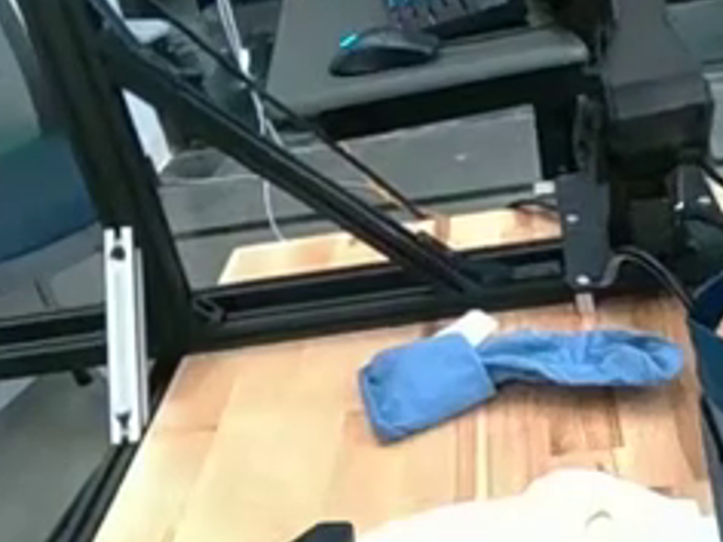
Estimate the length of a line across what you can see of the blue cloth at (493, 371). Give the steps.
Actual span ≈ 20.2 cm
Edge pixels: (362, 400), (655, 336)
Span in pixels = √((655 − 362)² + (400 − 336)²) = 300 px
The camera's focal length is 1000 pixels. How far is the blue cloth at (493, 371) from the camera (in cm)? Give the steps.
Depth = focal length × actual span ÷ span in pixels = 1000 × 20.2 ÷ 300 = 67.3 cm
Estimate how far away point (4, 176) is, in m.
2.81
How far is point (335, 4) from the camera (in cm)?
157.0
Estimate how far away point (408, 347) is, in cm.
69.7
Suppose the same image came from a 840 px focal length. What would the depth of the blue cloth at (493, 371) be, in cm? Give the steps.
Depth = focal length × actual span ÷ span in pixels = 840 × 20.2 ÷ 300 = 56.6 cm
